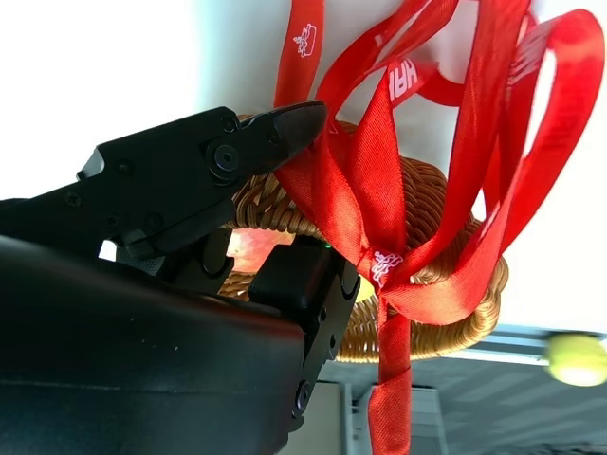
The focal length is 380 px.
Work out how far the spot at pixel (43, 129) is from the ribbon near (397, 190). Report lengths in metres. 0.208
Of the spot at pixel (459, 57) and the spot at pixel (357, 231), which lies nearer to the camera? spot at pixel (357, 231)
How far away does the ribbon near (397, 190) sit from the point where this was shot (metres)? 0.131
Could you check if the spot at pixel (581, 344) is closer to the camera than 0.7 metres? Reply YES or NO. YES
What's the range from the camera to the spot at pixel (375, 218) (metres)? 0.129
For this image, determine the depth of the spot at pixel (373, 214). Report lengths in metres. 0.129
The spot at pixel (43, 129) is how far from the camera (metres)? 0.215
